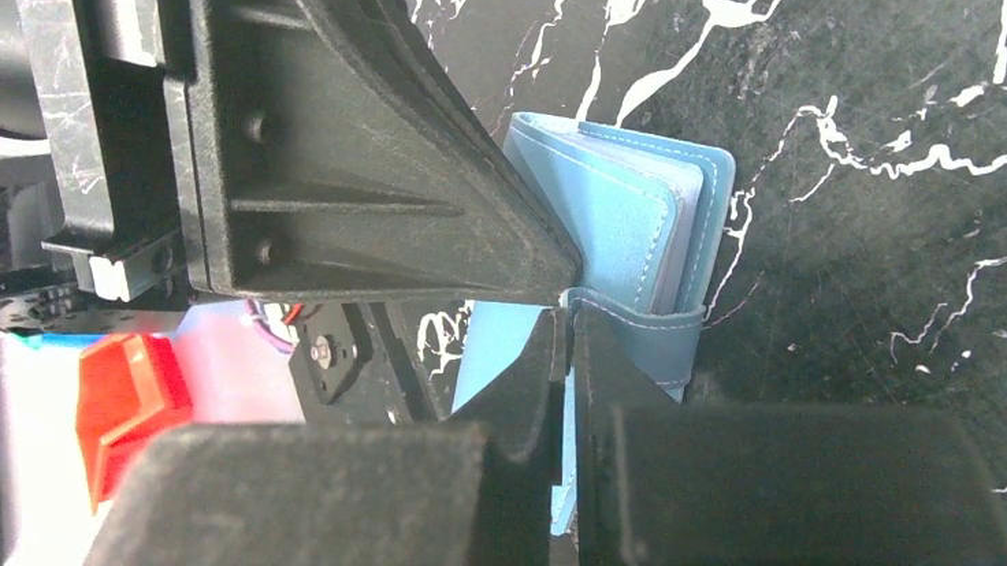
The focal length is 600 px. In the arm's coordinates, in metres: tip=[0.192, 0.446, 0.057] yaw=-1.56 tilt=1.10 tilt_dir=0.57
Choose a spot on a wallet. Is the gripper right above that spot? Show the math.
Wallet: at (634, 186)
Spot straight below the gripper: (649, 300)
Offset right in the image ≈ 0.018 m (measured in the arm's xy plane; from this camera angle, the point appears left of the landing spot)
Offset up in the image ≈ 0.032 m
Image right, in the arm's axes = (cos(yaw), sin(yaw)) = (cos(-1.56), sin(-1.56)) = (0.011, -1.000)
Image up, in the arm's axes = (-sin(yaw), cos(yaw)) = (1.000, 0.011)
Move = offset right × image right + offset up × image up = 0.018 × (0.011, -1.000) + 0.032 × (1.000, 0.011) = (0.032, -0.018) m
Goal = tip + move = (0.192, 0.446) + (0.032, -0.018) = (0.224, 0.428) m
Distance to move = √(0.032² + (-0.018)²) = 0.037 m
Lined up (within 0.02 m)? 0.037 ≥ 0.02, so no
